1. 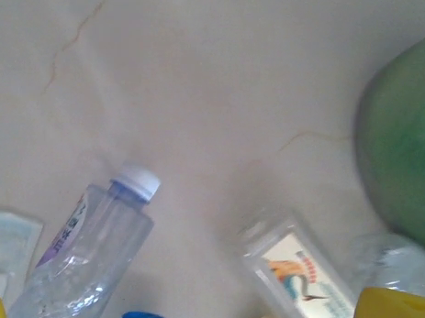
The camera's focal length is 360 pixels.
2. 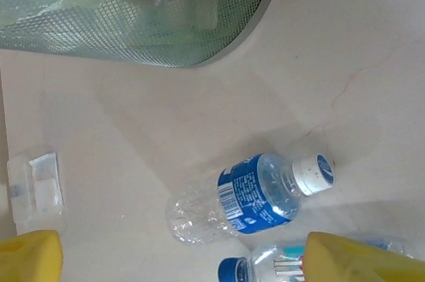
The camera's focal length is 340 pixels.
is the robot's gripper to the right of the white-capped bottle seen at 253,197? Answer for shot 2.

no

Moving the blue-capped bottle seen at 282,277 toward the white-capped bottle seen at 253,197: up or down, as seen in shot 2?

up

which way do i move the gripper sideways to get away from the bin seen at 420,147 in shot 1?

left

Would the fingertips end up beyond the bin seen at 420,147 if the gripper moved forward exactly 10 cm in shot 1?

no

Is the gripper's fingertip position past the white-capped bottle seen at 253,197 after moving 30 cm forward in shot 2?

yes

